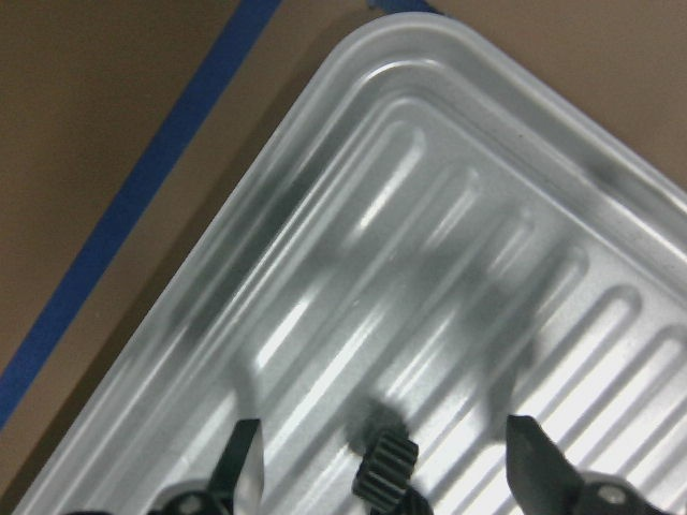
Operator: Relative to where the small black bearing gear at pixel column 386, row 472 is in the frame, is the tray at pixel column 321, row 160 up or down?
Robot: Up.
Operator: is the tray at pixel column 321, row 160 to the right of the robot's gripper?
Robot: No.
